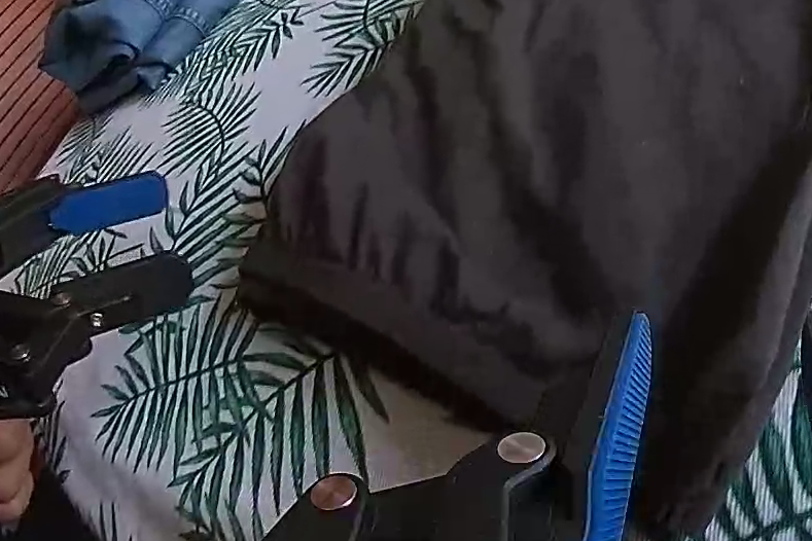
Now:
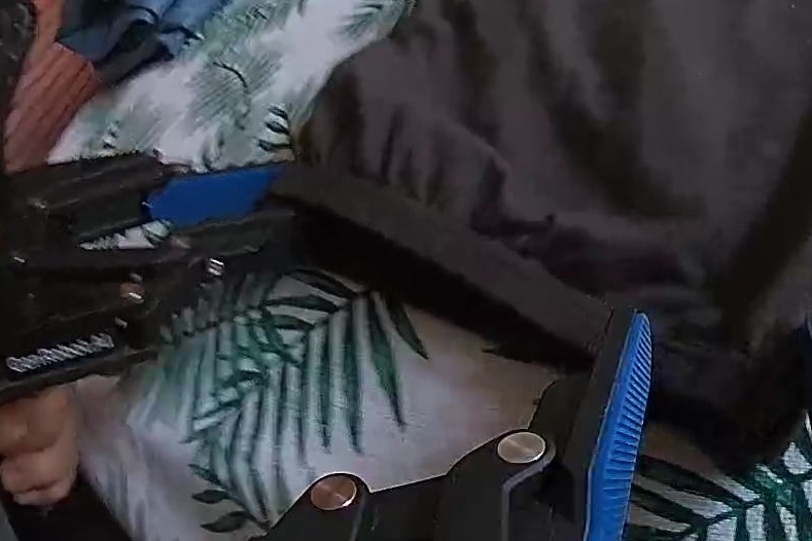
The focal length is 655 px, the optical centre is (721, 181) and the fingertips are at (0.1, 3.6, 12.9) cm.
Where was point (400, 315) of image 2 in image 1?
[364, 378]
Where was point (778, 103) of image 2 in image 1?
[717, 178]
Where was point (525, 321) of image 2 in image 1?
[477, 399]
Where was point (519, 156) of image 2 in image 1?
[474, 239]
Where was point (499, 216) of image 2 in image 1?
[455, 302]
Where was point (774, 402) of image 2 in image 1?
[692, 474]
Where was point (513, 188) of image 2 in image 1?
[467, 273]
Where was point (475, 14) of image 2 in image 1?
[436, 82]
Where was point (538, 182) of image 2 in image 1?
[491, 267]
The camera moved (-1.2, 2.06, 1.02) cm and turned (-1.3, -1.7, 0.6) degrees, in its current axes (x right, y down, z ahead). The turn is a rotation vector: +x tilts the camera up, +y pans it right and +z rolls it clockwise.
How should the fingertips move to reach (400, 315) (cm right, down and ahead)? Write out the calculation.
Match in image 1: (364, 378)
Lens distortion: too large to triangulate
Depth by eye: about 16.6 cm
Right of the camera: about -9.1 cm
Down from the camera: about 3.8 cm
Offset = (right, down, depth) - fingertips = (-9.1, 3.8, 16.6) - (0.1, 3.6, 12.9) = (-9.2, 0.2, 3.7) cm
Between the fingers? no
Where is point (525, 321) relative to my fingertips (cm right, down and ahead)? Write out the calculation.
Match in image 1: (477, 399)
Lens distortion: too large to triangulate
Depth by eye: about 15.2 cm
Right of the camera: about -4.8 cm
Down from the camera: about 3.4 cm
Offset = (right, down, depth) - fingertips = (-4.8, 3.4, 15.2) - (0.1, 3.6, 12.9) = (-4.9, -0.2, 2.3) cm
Between the fingers? no
